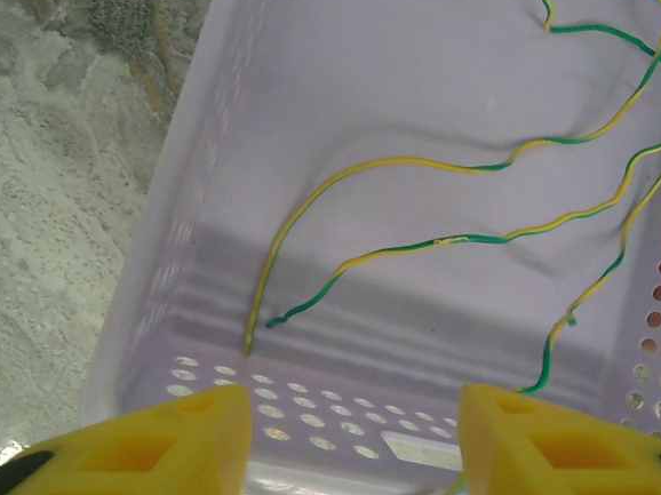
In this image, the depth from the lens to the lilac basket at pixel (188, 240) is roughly 0.191 meters.
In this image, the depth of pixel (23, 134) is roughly 0.177 meters.
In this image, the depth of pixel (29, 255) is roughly 0.178 meters.
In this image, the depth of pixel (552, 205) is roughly 0.238 meters.
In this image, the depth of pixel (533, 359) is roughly 0.238 meters.
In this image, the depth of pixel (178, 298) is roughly 0.192 meters.
